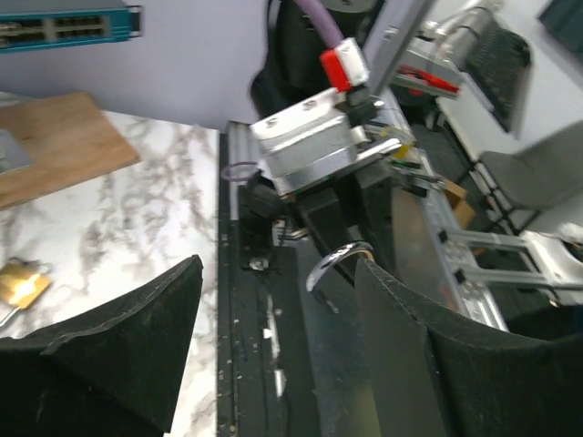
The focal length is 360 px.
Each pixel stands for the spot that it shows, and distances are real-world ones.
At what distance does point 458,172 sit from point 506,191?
76.2cm

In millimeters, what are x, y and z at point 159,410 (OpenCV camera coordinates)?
(-35, 49, 93)

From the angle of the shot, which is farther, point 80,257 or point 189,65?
point 189,65

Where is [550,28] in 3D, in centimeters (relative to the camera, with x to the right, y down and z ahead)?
(158.2, -119.7, 217.8)

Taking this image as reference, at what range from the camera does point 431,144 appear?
8.974ft

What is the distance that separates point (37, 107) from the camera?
2.284 feet

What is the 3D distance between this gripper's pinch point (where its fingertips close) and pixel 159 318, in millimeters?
66

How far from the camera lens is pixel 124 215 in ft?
2.08

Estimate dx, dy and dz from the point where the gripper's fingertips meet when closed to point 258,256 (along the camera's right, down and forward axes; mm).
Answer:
(-60, 44, 518)

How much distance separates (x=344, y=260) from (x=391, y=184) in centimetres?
5.6

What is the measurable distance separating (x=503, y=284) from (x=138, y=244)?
794 millimetres

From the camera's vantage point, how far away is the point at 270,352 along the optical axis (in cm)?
57.2

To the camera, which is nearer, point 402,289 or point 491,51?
point 402,289

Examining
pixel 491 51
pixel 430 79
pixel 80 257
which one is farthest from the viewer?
pixel 430 79

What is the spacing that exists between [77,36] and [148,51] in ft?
0.98

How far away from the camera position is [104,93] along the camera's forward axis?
30.15 inches

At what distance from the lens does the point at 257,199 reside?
1.945ft

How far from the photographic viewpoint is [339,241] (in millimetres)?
236

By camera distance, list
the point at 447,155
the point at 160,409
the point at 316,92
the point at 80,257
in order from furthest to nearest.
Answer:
the point at 447,155, the point at 80,257, the point at 316,92, the point at 160,409

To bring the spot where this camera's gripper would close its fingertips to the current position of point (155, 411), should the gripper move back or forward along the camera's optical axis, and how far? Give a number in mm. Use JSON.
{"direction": "back", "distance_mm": 60}

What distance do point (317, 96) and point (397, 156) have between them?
887 millimetres

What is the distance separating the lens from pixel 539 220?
6.998ft

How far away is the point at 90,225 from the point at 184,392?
1.915 ft

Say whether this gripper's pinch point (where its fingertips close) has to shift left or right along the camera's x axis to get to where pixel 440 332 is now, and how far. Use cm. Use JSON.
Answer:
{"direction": "right", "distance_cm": 3.7}

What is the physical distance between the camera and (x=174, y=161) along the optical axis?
0.75 meters

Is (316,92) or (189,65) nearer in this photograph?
(316,92)

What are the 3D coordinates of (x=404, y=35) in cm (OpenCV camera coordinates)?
(22.1, -37.7, 70.9)
